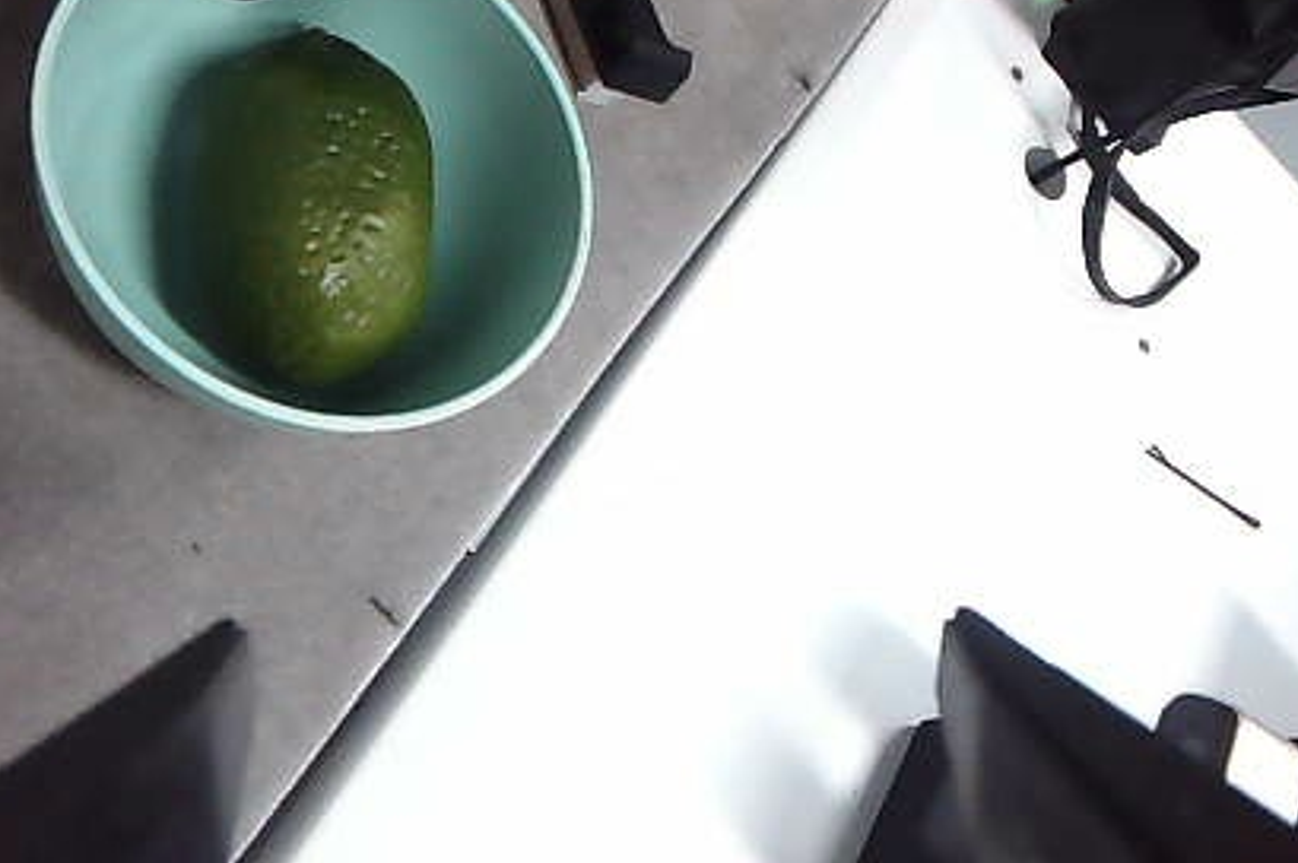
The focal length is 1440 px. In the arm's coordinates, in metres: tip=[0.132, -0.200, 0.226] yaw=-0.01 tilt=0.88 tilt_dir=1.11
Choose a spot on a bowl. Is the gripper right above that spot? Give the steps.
Bowl: at (109, 226)
Spot straight below the gripper: (135, 821)
Offset right in the picture ≈ -0.023 m
Offset up in the picture ≈ 0.123 m
Picture right, in the arm's axes = (cos(yaw), sin(yaw)) = (cos(-0.01), sin(-0.01)) = (1.000, -0.010)
Picture up, in the arm's axes = (-sin(yaw), cos(yaw)) = (0.010, 1.000)
Move = offset right × picture right + offset up × picture up = -0.023 × (1.000, -0.010) + 0.123 × (0.010, 1.000) = (-0.022, 0.123) m
New position = tip + move = (0.132, -0.200) + (-0.022, 0.123) = (0.110, -0.077) m
Length of the move = √((-0.022)² + 0.123²) = 0.125 m
Lined up (within 0.02 m)? 0.125 ≥ 0.02, so no
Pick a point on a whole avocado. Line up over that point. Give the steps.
Whole avocado: at (315, 204)
Spot straight below the gripper: (135, 821)
Offset right in the picture ≈ 0.011 m
Offset up in the picture ≈ 0.116 m
Picture right, in the arm's axes = (cos(yaw), sin(yaw)) = (cos(-0.01), sin(-0.01)) = (1.000, -0.010)
Picture up, in the arm's axes = (-sin(yaw), cos(yaw)) = (0.010, 1.000)
Move = offset right × picture right + offset up × picture up = 0.011 × (1.000, -0.010) + 0.116 × (0.010, 1.000) = (0.012, 0.116) m
New position = tip + move = (0.132, -0.200) + (0.012, 0.116) = (0.144, -0.084) m
Length of the move = √(0.012² + 0.116²) = 0.117 m
Already lined up (within 0.02 m)? 0.117 ≥ 0.02, so no
